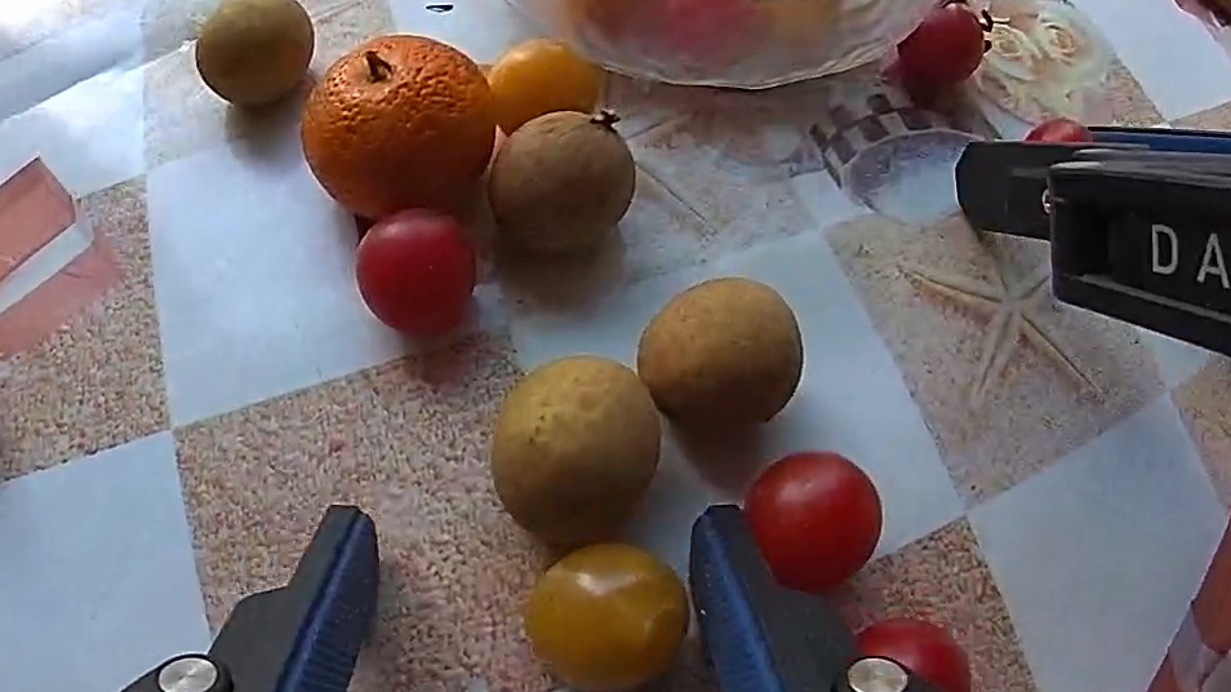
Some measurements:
Prompt: Not the length, the width: how wide is the red cherry tomato seen at (413, 267)? Give it in centimetres. Return JSON.
Response: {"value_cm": 2.0}

Prompt: Estimate the distance from the camera to the red cherry tomato seen at (413, 267). Give it in centimetres. Return JSON.
Response: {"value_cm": 13.1}

